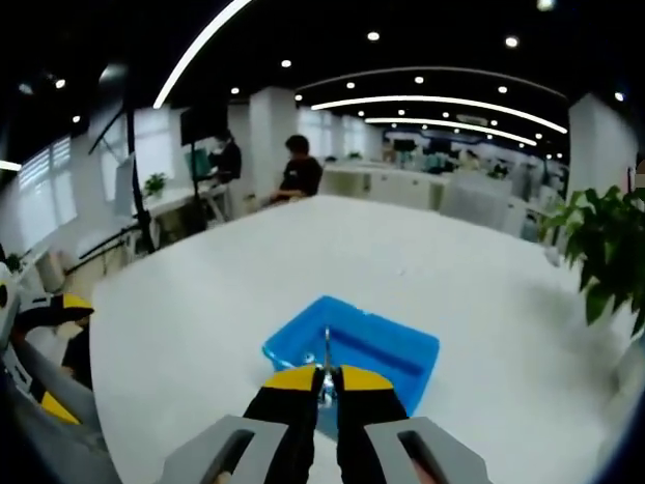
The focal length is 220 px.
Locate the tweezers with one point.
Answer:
(327, 351)

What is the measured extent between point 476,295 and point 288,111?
4230 millimetres

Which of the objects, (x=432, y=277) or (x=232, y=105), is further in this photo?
(x=232, y=105)

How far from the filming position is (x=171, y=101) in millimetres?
2786

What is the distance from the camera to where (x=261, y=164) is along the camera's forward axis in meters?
3.80

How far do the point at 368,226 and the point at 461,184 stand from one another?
3.127ft

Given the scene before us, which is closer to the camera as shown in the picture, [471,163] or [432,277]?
[432,277]

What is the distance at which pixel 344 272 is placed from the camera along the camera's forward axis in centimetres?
47.0

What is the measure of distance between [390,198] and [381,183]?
0.22 meters

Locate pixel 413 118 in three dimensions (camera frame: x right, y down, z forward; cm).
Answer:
(223.5, -314.0, 454.9)

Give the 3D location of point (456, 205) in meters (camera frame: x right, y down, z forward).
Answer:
(0.860, -0.248, 1.214)

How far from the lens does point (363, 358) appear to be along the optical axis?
10.13 inches

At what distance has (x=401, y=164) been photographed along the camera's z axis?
189.47 inches

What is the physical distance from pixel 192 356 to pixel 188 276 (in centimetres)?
26.6

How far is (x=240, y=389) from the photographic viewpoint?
0.21 m

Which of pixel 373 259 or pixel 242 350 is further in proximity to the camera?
pixel 373 259

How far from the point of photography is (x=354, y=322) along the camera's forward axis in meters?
0.28

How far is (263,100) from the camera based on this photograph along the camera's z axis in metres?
3.25
